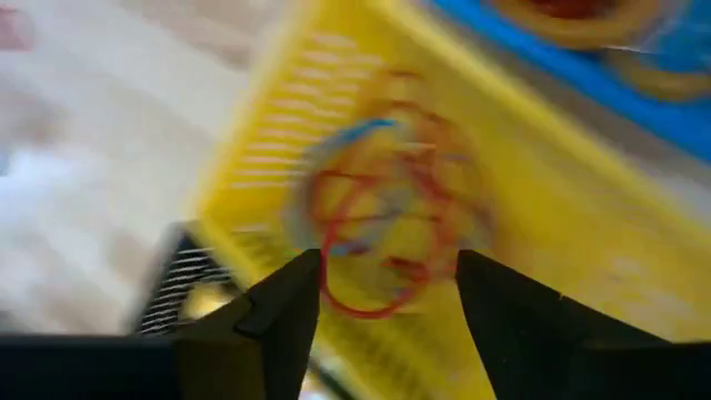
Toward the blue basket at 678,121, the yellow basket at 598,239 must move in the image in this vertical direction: up.
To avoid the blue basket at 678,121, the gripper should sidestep left.
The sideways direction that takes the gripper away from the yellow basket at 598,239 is left.
